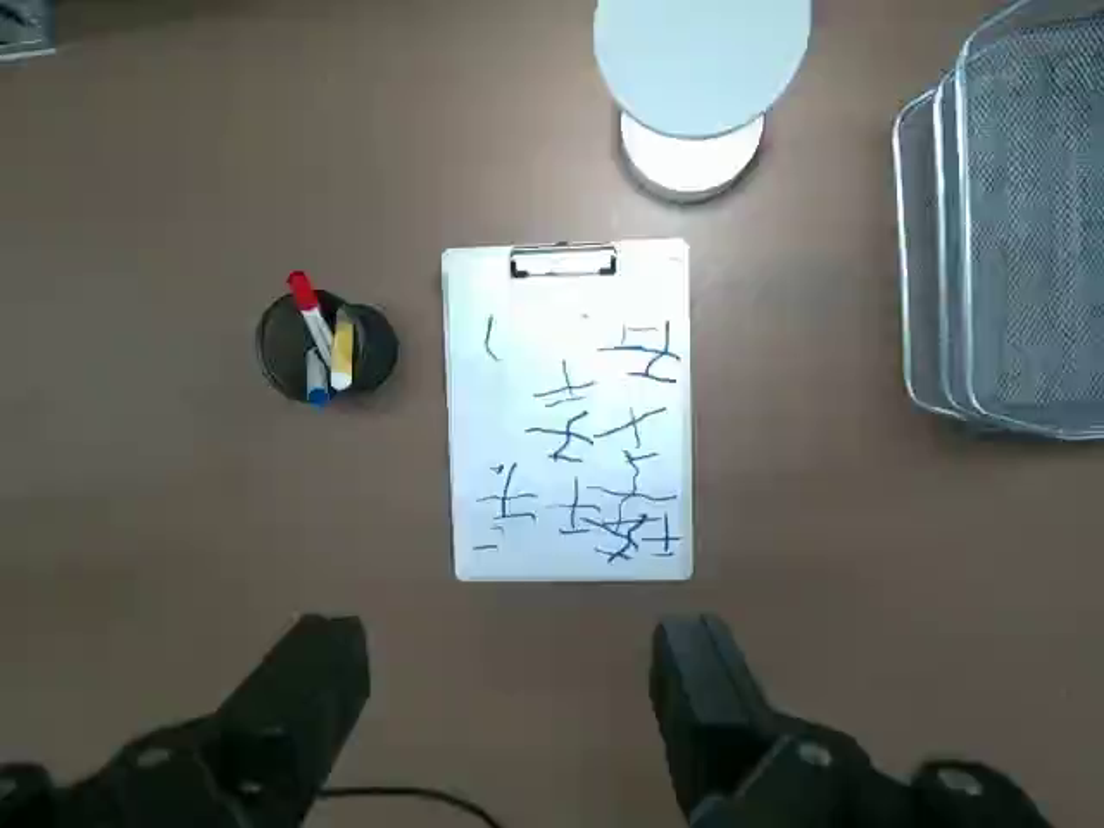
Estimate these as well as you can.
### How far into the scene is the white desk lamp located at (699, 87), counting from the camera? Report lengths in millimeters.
The camera is 365 mm from the white desk lamp located at (699, 87).

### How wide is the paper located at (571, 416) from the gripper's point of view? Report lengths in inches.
It measures about 8.7 in.

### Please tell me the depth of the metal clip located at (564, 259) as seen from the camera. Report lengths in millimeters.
Around 596 mm.

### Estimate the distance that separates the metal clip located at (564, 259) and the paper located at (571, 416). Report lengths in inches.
Around 5.5 in, point to point.

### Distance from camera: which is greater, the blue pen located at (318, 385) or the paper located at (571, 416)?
The paper is deeper.

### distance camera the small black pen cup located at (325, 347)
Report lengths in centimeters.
It's about 53.3 cm away.

